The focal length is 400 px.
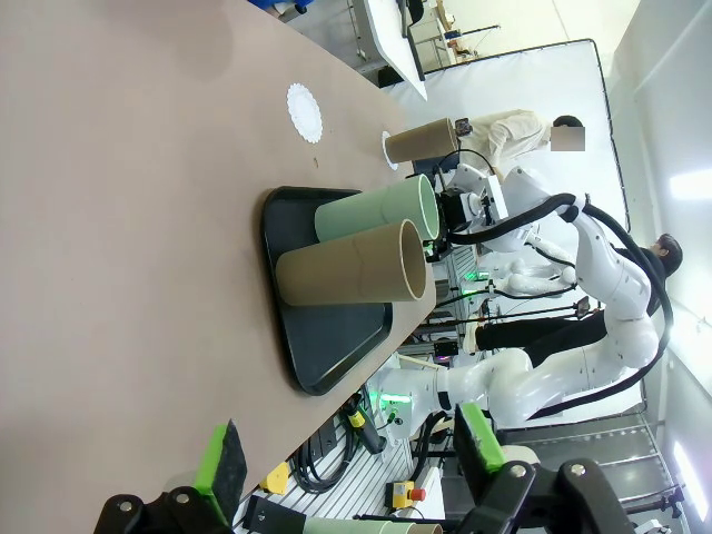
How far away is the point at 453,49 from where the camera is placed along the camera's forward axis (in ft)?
8.593

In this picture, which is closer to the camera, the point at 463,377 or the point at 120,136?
the point at 120,136

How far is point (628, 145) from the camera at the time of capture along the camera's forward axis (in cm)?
294.2

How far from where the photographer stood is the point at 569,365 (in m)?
0.803

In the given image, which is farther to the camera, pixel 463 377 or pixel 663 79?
pixel 663 79

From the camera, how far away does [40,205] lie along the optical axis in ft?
0.705

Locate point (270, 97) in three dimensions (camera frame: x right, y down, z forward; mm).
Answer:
(-104, -237, 496)

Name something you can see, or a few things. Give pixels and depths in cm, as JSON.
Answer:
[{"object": "tray", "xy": [334, 335], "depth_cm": 56.6}, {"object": "coaster", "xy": [386, 136], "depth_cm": 93.7}]

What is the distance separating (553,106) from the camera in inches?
94.36

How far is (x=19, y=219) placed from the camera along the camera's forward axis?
0.653 ft

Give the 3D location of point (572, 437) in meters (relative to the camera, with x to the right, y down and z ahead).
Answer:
(2.086, 1.515, 3.172)

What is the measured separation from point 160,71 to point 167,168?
101 millimetres

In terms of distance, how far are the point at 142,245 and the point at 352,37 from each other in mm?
2986

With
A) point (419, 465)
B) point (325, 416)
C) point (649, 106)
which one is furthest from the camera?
point (649, 106)

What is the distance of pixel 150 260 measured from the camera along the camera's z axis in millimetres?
304

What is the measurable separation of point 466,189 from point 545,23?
3719 mm

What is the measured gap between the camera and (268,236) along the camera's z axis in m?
0.448

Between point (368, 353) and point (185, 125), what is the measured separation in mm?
434
